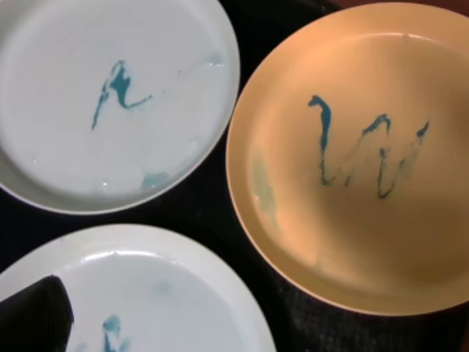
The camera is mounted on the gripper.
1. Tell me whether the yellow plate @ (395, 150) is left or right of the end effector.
right
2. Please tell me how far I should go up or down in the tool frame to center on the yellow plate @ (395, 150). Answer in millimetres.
38 down
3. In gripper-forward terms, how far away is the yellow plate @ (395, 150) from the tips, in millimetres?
165
